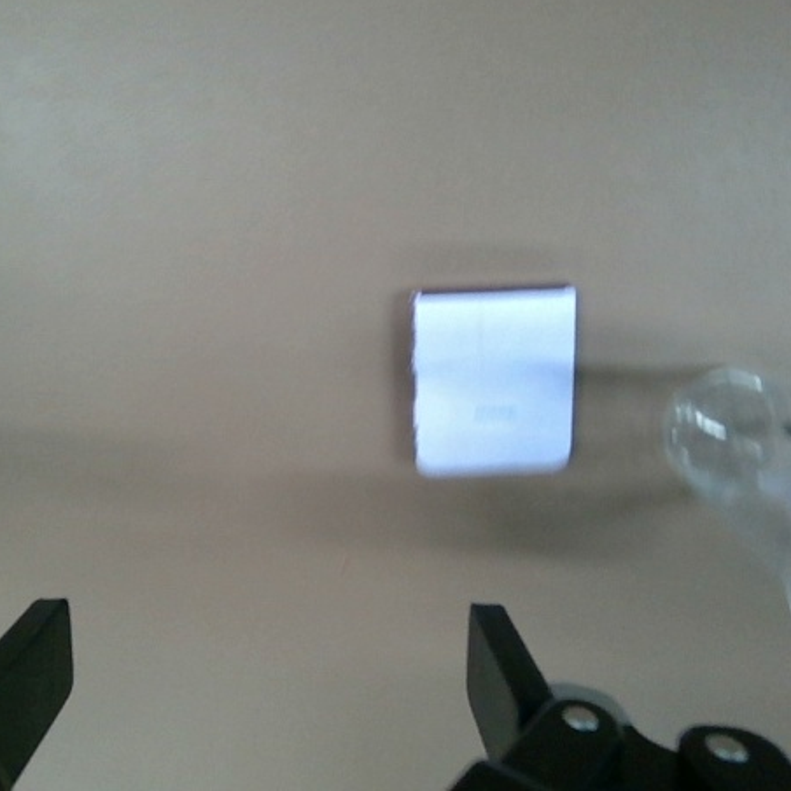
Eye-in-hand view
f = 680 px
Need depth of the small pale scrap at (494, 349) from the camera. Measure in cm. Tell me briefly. Along the camera's viewing axis, the small pale scrap at (494, 349) is 31.1 cm out.
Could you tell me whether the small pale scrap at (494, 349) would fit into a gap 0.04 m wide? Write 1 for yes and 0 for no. 0
